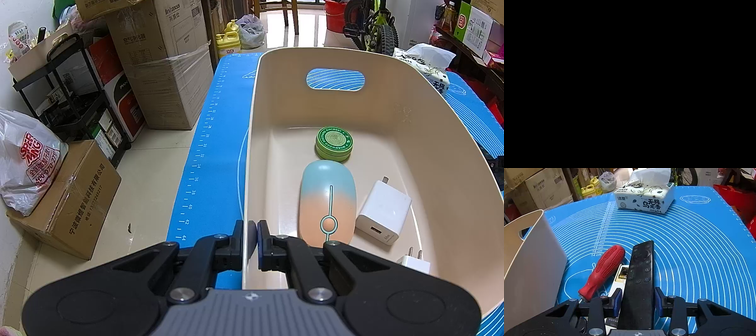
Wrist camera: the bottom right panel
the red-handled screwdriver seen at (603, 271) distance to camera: 20 cm
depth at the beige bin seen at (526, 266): 14 cm
